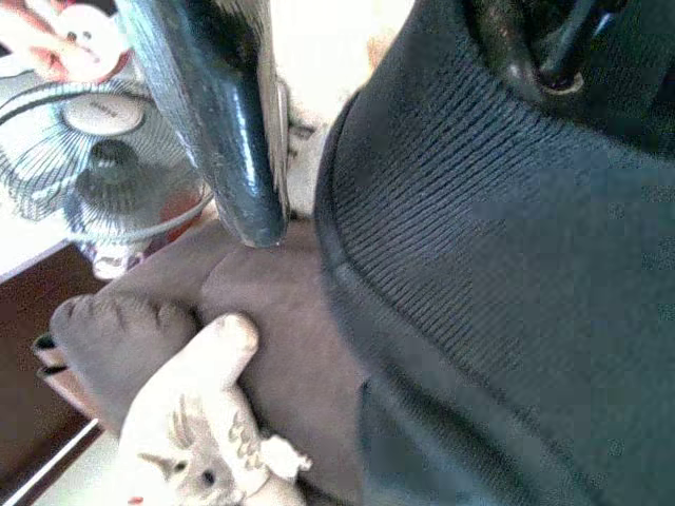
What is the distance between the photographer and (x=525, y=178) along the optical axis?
67mm

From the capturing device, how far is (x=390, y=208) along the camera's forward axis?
0.271 ft

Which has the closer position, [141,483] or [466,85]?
[466,85]

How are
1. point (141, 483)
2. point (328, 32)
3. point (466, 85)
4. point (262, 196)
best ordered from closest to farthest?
point (466, 85)
point (262, 196)
point (141, 483)
point (328, 32)

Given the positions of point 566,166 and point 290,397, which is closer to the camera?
point 566,166

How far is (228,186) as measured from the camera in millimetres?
77

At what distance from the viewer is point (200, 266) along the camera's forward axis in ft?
2.571

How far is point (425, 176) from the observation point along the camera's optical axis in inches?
3.02

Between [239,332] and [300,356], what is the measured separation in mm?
98

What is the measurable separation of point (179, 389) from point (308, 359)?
207mm

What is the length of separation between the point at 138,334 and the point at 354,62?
610mm

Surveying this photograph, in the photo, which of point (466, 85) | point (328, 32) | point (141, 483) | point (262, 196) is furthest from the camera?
point (328, 32)

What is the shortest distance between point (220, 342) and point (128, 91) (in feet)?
1.429

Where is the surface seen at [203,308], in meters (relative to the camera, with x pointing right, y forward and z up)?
(-0.234, 0.720, -0.085)

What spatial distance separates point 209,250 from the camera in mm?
814

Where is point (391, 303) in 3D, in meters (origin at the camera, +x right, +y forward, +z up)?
(0.011, 0.087, -0.009)

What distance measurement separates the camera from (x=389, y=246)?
0.085 meters

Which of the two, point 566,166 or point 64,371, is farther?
point 64,371

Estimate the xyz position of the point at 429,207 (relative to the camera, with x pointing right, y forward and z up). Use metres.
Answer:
(0.017, 0.079, 0.010)

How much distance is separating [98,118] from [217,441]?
1.709ft

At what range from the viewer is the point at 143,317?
2.236 ft

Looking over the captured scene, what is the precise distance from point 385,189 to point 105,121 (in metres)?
0.620

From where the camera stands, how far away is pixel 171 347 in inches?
26.85
